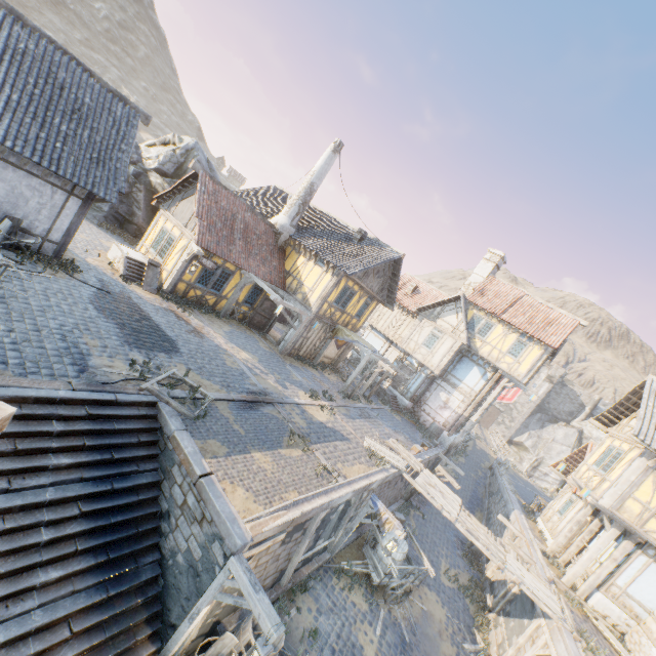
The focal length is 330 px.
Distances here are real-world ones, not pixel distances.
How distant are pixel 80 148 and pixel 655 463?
23856mm

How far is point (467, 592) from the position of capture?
15.6 meters

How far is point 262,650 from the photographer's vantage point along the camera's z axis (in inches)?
225

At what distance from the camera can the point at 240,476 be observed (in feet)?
26.0

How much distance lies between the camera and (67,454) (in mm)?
6465

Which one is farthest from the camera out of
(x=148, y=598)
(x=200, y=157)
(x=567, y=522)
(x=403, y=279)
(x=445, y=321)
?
(x=403, y=279)

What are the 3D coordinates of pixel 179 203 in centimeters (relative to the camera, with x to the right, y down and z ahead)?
(-737, -619, 1631)

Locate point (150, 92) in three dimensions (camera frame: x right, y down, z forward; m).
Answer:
(-42.46, -56.16, 78.31)

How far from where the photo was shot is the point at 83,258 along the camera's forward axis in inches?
524

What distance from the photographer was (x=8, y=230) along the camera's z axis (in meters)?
9.40

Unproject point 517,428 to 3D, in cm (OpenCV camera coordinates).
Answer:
(3083, 1646, 5347)

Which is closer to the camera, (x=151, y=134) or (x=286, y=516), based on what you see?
(x=286, y=516)

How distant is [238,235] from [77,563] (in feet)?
46.6

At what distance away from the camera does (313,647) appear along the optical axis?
29.0 feet

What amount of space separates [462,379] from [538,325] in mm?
6377

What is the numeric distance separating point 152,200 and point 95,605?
20.7 metres

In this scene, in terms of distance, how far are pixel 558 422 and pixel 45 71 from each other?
65.6 metres

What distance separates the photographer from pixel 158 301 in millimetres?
14250

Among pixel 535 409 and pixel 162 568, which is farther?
pixel 535 409

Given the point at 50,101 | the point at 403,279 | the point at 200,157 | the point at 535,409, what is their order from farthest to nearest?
the point at 535,409, the point at 403,279, the point at 200,157, the point at 50,101

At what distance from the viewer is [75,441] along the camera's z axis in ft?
21.7

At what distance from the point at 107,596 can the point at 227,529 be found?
95.9 inches

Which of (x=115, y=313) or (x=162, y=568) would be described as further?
(x=115, y=313)
